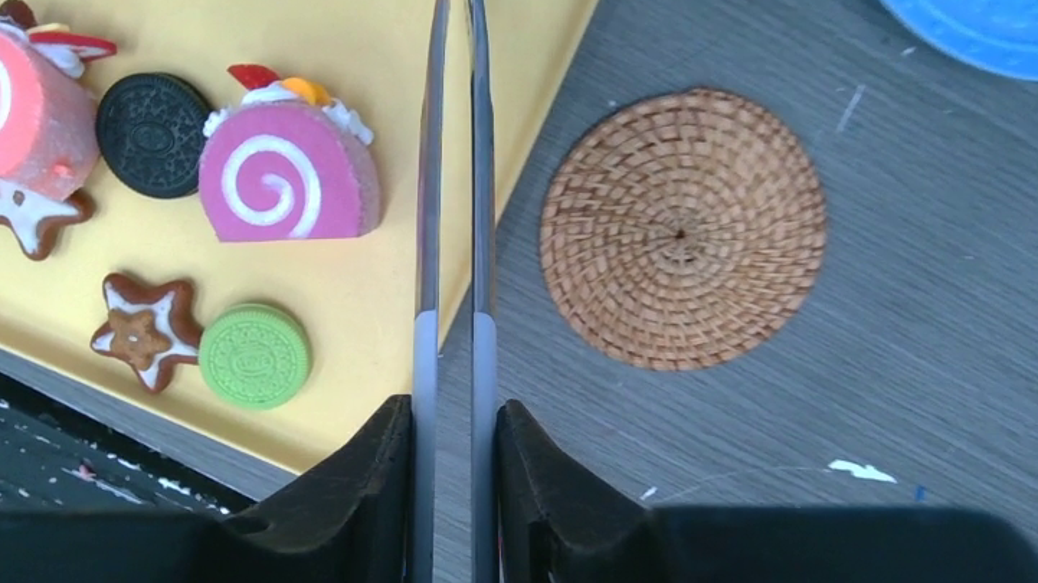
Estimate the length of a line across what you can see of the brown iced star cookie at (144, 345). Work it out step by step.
Physical span ~ 4.1 cm
Endpoints: (139, 380), (153, 287)
Span in pixels = sqrt((153 - 139)**2 + (380 - 287)**2) = 94 px
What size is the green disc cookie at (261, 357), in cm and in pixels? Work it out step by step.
Physical span ~ 4.4 cm
Endpoints: (199, 357), (310, 357)
Span in pixels = 310 - 199 = 111 px
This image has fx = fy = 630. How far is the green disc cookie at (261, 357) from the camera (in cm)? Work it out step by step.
Depth = focal length * physical span / span in pixels = 630 * 4.4 / 111 = 25.0 cm
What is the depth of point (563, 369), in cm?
26.1
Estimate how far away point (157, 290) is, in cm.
25.4
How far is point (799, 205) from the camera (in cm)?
23.1
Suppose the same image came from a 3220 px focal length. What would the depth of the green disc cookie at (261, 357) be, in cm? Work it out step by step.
Depth = focal length * physical span / span in pixels = 3220 * 4.4 / 111 = 127.6 cm
